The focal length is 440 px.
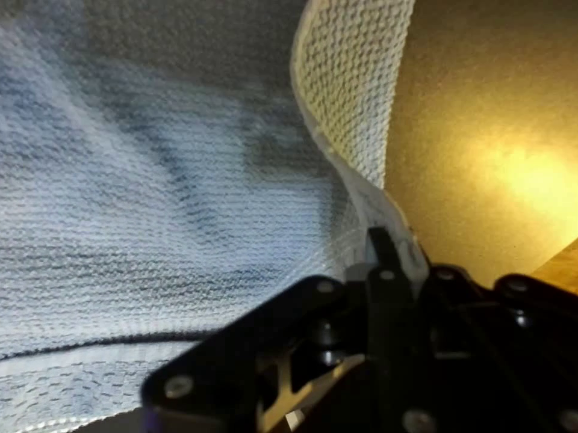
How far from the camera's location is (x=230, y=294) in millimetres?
263

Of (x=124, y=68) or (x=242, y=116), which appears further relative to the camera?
(x=242, y=116)

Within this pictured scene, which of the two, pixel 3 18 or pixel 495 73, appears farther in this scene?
pixel 495 73

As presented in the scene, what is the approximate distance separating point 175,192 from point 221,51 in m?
0.068

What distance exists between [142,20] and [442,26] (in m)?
0.144

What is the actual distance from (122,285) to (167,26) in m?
0.128

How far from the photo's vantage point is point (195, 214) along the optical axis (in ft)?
0.728

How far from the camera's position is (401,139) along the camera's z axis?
0.820 ft

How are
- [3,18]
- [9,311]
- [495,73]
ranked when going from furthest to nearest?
[495,73] → [9,311] → [3,18]

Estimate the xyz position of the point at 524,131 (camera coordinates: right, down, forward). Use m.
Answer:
(0.158, -0.057, 0.288)

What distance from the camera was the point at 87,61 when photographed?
0.166 metres

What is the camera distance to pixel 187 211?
0.218 meters

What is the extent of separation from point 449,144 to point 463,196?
0.052 m

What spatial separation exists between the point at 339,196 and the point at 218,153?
8.0cm

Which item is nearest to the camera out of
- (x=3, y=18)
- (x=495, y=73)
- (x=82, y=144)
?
(x=3, y=18)

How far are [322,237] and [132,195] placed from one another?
0.115 meters

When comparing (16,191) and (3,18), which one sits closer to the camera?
(3,18)

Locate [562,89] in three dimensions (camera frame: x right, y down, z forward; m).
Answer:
(0.179, -0.084, 0.280)

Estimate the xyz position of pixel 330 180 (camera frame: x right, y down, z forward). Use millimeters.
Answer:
(23, -20, 244)

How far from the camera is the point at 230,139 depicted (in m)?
0.206

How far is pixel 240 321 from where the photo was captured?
107mm

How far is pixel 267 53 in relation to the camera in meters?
0.190

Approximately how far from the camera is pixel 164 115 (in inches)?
7.40
